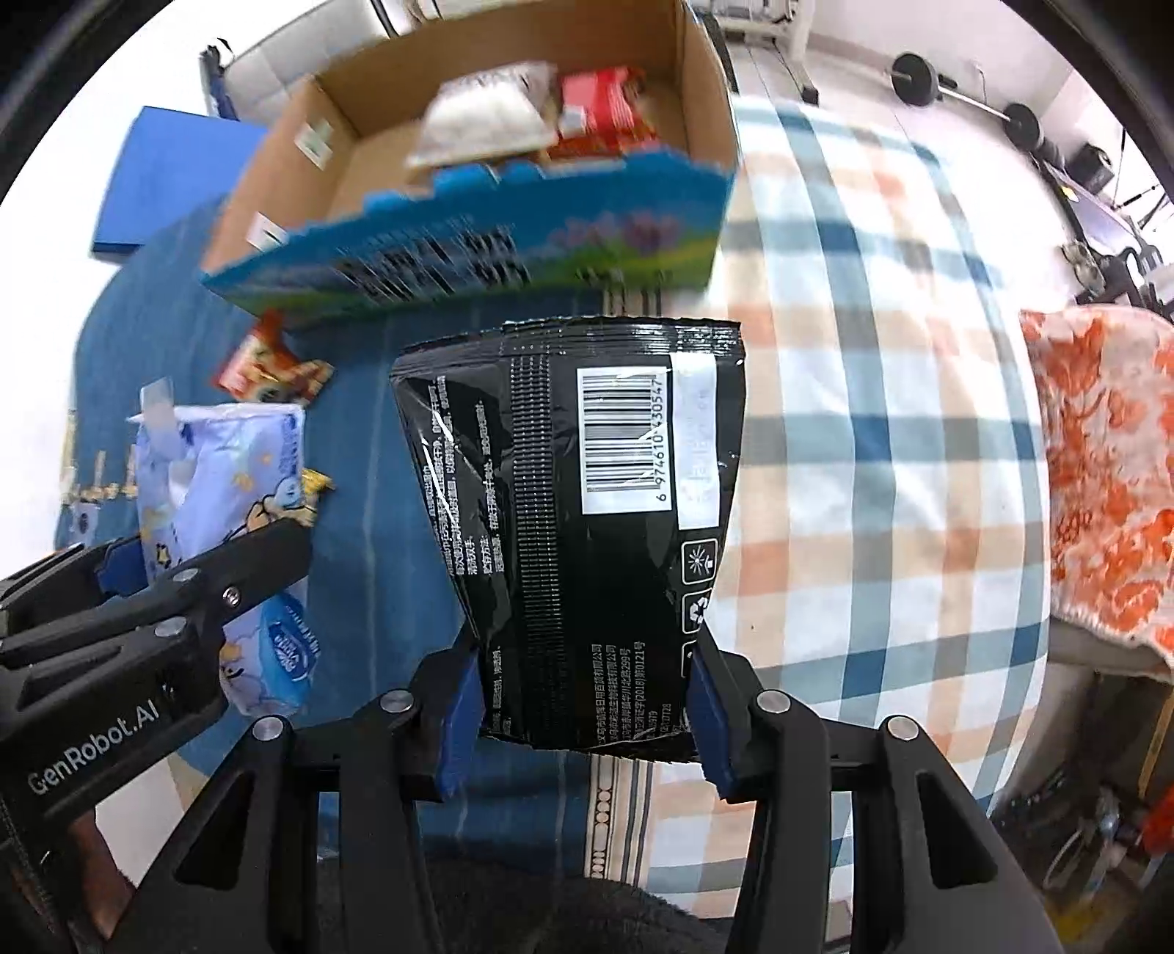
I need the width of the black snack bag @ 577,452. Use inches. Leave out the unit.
2.2

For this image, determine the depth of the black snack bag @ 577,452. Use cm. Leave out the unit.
8.0

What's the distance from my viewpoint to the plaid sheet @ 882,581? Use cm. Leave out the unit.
16.7

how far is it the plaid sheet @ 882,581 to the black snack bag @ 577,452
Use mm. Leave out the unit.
165

